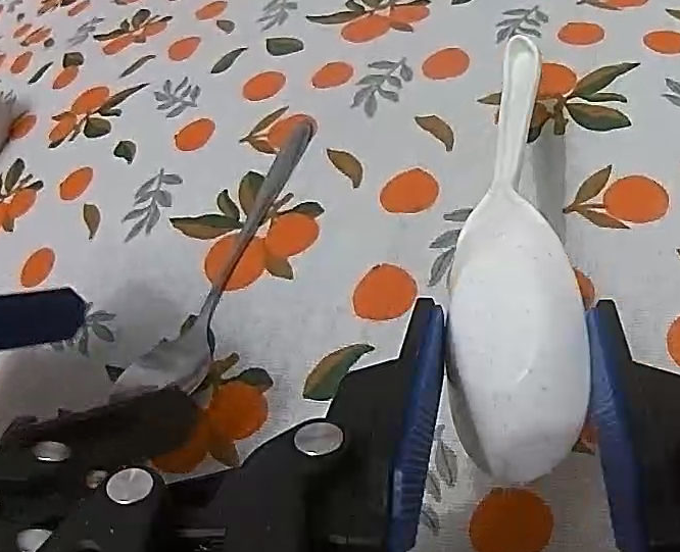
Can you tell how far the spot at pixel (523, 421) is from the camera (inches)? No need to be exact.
About 4 in.
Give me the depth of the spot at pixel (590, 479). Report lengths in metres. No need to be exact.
I'd estimate 0.15 m.
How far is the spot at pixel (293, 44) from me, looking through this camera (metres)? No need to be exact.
0.30 m or so.
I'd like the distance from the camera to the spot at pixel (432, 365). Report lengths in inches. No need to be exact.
4 in from the camera.
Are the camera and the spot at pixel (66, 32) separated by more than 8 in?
Yes.
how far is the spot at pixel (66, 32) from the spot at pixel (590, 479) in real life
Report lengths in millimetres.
Looks like 438 mm.
